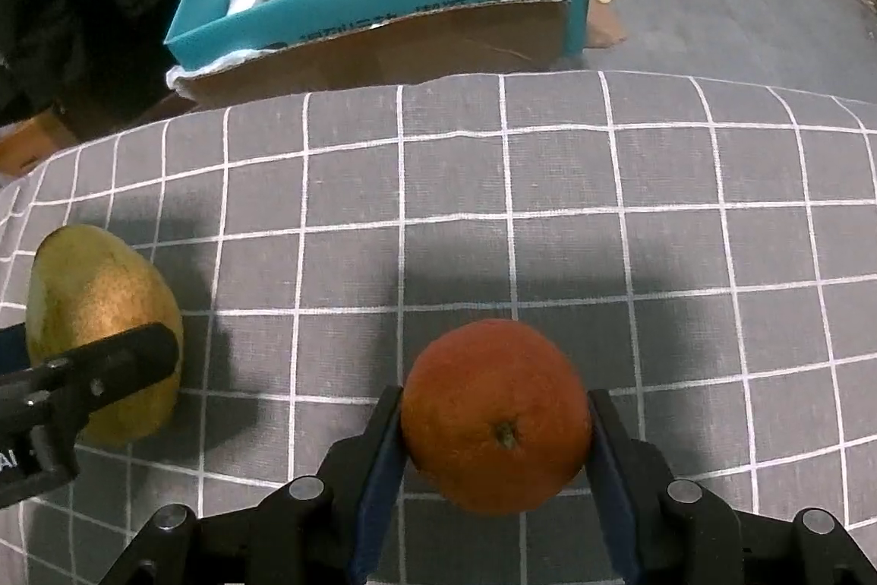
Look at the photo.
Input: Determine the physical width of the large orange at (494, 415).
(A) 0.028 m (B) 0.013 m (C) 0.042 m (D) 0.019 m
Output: (C)
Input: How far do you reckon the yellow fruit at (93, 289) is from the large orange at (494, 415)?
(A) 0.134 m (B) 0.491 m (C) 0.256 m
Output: (A)
